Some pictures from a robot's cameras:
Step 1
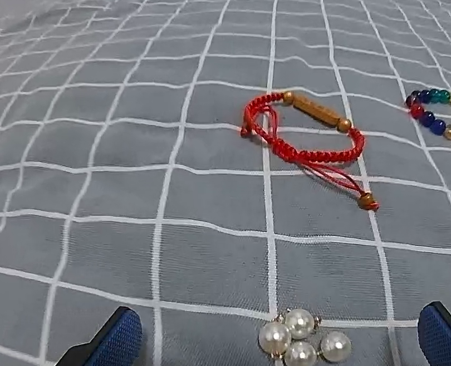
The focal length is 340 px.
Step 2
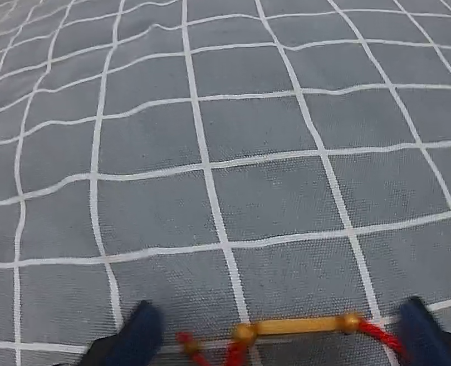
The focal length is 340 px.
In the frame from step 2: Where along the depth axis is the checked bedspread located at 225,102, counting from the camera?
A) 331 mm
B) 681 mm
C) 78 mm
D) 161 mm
D

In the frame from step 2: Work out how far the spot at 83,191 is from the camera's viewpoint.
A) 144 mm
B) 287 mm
A

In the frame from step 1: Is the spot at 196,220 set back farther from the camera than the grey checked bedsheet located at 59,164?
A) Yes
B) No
B

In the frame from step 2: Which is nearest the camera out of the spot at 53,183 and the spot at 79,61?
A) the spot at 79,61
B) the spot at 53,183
B

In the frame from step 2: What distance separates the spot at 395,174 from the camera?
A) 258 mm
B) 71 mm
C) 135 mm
C

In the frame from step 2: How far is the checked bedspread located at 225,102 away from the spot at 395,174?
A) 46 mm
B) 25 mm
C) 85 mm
C

